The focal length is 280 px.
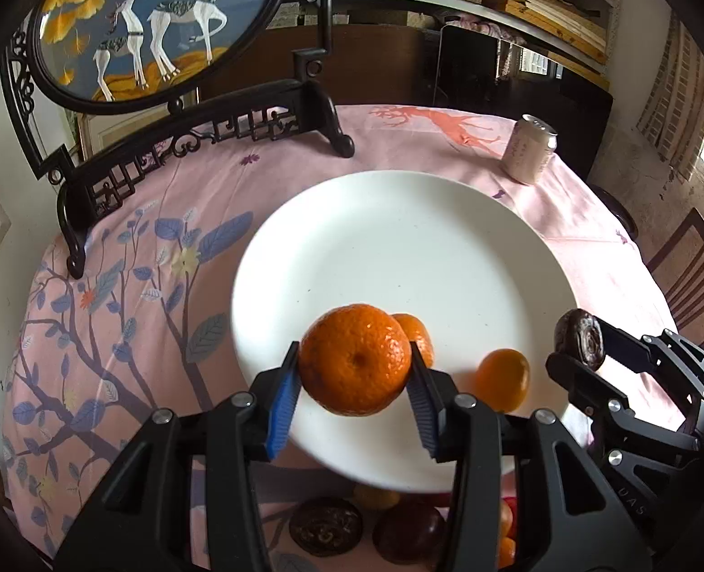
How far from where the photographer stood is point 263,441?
0.215ft

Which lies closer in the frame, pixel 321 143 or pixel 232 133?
pixel 232 133

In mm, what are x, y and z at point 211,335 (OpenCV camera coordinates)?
(-102, 37, 183)

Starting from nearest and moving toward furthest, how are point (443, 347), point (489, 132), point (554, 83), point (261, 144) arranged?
point (443, 347)
point (261, 144)
point (489, 132)
point (554, 83)

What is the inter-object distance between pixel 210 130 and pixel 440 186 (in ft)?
0.93

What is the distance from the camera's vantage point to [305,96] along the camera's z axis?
296mm

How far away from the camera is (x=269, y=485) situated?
0.13m

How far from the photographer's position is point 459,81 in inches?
73.51

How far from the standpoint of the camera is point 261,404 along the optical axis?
79 mm

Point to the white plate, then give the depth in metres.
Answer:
(443, 243), 0.237 metres

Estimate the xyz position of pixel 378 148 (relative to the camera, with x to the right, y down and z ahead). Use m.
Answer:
(0.035, -0.182, 0.338)

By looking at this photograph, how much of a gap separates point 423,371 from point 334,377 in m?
0.03

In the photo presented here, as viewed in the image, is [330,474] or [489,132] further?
[489,132]

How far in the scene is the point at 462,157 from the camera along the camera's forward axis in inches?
13.39

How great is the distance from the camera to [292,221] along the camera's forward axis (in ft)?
0.69

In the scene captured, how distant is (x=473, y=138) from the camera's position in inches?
15.17

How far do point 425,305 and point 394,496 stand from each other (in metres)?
0.13

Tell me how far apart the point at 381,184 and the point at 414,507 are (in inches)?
9.92
